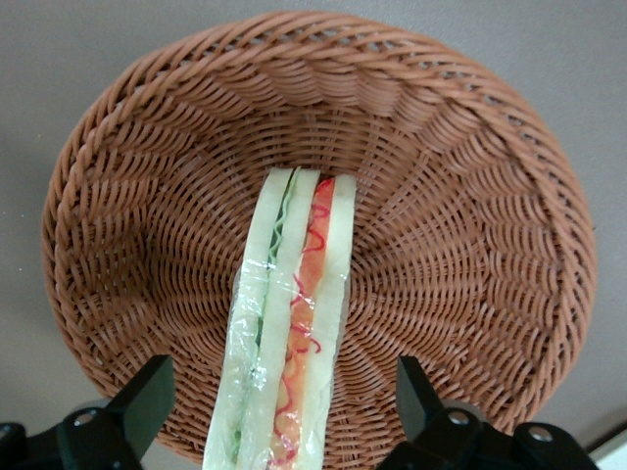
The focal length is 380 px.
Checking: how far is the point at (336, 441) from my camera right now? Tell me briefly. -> From the lens, the point at (336, 441) is about 27.6 centimetres away.
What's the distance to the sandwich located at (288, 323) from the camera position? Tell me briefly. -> The sandwich located at (288, 323) is at a depth of 16.6 centimetres.
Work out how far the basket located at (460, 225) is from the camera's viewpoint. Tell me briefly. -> The distance between the lens and the basket located at (460, 225) is 22.2 centimetres.
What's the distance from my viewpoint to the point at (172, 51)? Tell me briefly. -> The distance from the camera to the point at (172, 51) is 15.7 centimetres.
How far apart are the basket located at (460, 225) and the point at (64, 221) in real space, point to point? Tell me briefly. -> The distance from the basket located at (460, 225) to the point at (64, 221) is 21.4 centimetres.
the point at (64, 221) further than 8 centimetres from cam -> yes
